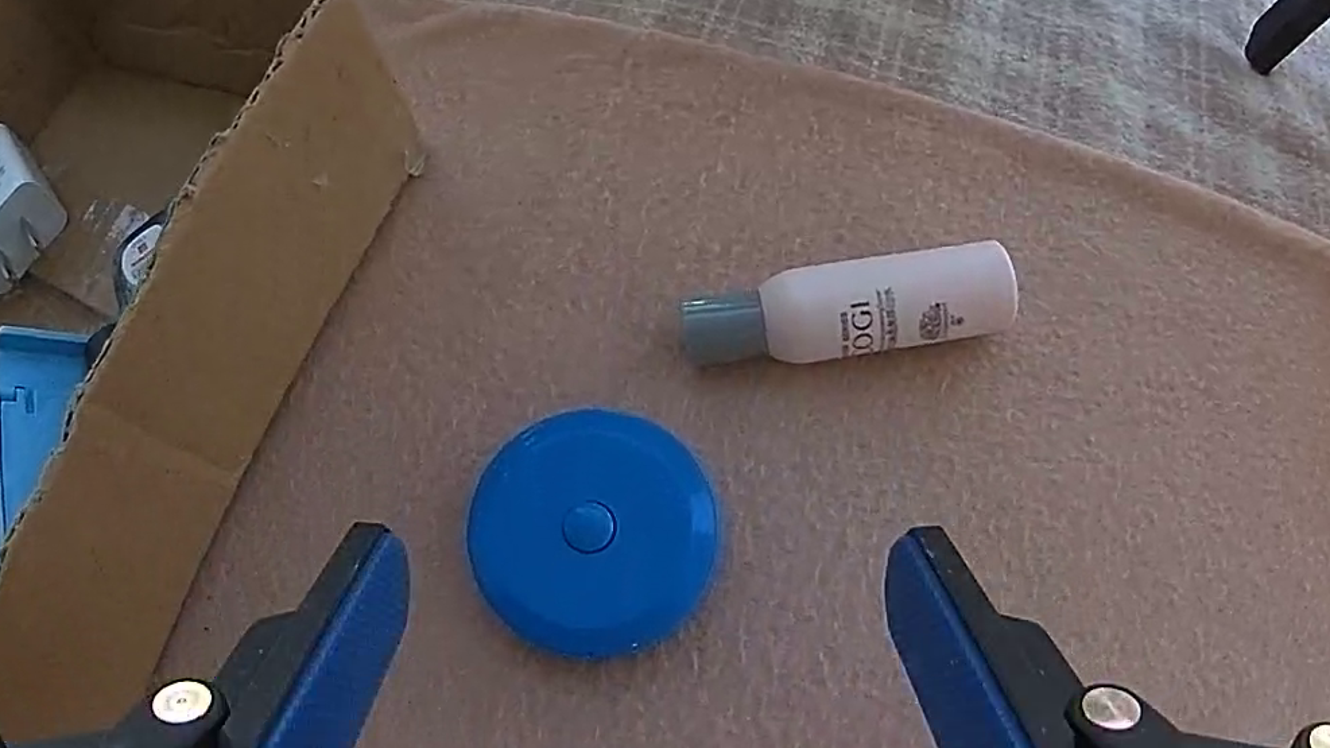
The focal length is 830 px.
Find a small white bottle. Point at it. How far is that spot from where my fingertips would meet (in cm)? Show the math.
Where the fingertips would meet: at (650, 548), depth ≈ 12.9 cm
Small white bottle: at (943, 291), depth ≈ 16.4 cm
Ahead = object depth - fingertip depth = 16.4 - 12.9 = 3.5 cm
Right of the fingertips ≈ 6.1 cm
Down from the fingertips ≈ -4.2 cm
Total distance = sqrt(ahead^2 + right^2 + down^2) = sqrt(3.5^2 + 6.1^2 + (-4.2)^2) = 8.2 cm
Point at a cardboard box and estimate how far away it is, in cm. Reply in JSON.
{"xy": [150, 66], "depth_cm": 23.6}
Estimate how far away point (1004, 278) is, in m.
0.163
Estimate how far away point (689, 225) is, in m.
0.198
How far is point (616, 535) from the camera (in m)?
0.155
